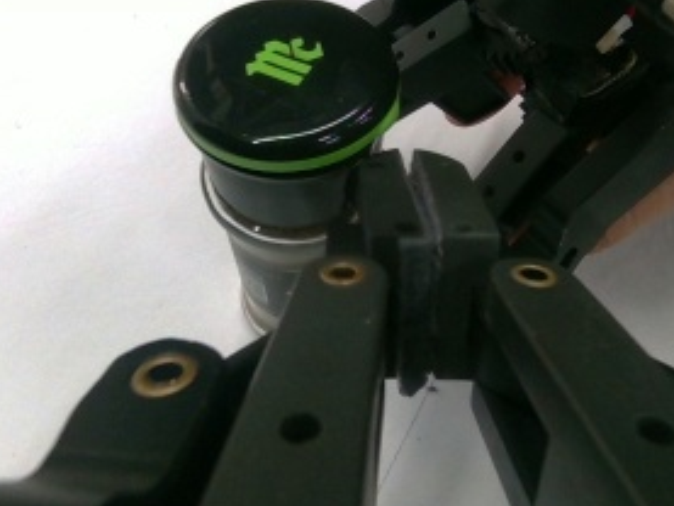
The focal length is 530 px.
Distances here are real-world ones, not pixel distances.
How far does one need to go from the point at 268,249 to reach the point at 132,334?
0.296 ft

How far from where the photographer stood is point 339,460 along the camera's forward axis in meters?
0.049

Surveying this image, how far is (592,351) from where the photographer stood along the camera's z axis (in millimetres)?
61

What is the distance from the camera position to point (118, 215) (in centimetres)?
20.4

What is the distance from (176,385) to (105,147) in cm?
18.3

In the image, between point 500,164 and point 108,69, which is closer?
point 500,164

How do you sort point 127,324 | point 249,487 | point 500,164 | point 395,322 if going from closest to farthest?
point 249,487
point 395,322
point 500,164
point 127,324

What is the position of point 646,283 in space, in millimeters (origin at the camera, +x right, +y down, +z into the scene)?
(119, 12, 196)

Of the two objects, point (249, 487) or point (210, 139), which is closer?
point (249, 487)

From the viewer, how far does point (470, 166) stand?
0.220 m

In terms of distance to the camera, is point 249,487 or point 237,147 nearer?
point 249,487

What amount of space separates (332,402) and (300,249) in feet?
0.208

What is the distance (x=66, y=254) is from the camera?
0.197 metres

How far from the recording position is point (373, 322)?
68 mm

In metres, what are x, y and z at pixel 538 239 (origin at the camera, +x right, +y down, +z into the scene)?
(0.043, -0.003, 0.111)

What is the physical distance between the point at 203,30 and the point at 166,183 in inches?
4.83

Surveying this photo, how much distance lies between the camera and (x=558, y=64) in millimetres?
105

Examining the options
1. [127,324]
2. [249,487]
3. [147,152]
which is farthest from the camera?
[147,152]

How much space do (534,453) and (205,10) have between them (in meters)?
0.252

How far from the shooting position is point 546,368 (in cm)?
6.0

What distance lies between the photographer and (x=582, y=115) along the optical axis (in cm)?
10.7

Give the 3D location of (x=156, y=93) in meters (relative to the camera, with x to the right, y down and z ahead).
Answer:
(-0.077, -0.069, 0.233)

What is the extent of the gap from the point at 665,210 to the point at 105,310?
0.177 m
